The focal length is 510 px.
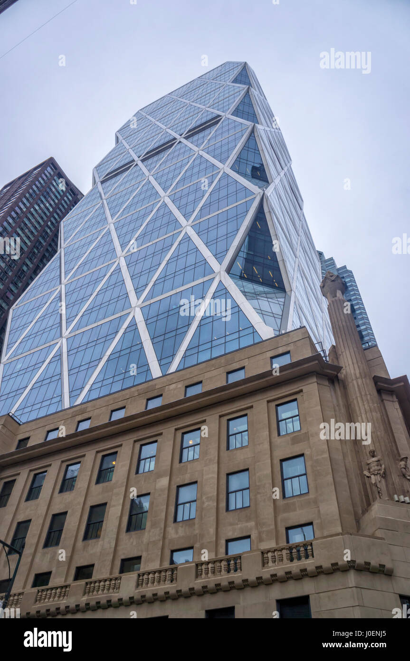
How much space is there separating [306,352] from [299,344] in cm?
91

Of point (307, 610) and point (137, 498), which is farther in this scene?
point (137, 498)

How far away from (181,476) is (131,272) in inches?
1635

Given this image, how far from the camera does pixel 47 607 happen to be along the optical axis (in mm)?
26078

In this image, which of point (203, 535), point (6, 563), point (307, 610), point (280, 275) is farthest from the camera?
point (280, 275)

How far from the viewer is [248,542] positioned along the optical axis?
2444cm

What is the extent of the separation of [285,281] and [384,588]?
39.1 meters

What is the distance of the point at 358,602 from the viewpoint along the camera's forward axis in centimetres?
1888

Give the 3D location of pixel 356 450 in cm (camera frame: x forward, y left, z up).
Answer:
(2559, -753, -596)

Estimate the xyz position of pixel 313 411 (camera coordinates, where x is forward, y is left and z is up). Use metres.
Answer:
(27.17, -5.72, -4.25)

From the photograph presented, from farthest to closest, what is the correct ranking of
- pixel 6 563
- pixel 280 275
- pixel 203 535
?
pixel 280 275
pixel 6 563
pixel 203 535

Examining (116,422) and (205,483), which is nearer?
(205,483)

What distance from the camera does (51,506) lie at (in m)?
32.8

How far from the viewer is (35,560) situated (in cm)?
3031

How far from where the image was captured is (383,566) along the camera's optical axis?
19781mm

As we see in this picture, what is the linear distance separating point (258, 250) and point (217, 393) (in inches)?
1196

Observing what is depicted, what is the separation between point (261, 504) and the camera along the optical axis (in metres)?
25.0

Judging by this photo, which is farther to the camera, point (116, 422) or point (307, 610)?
point (116, 422)

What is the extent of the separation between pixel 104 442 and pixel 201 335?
14.4m

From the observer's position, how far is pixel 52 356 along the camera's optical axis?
6172 centimetres

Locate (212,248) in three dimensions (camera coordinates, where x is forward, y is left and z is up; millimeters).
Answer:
(58719, -867, 9291)

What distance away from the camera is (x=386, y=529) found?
68.7ft

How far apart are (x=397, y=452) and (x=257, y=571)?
9.41 meters
